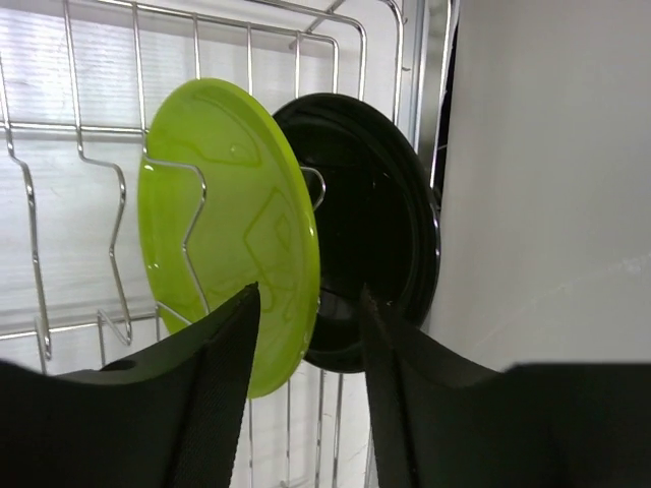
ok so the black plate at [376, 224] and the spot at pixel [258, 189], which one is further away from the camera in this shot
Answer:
the black plate at [376, 224]
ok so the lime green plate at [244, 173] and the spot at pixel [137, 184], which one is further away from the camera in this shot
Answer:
the spot at pixel [137, 184]
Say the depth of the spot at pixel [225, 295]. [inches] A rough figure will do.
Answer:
~8 in
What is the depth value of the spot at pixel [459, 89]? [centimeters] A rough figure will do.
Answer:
~38 cm
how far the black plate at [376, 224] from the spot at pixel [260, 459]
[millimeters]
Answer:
~255 mm
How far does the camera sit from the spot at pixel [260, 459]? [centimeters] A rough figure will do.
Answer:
~34 cm
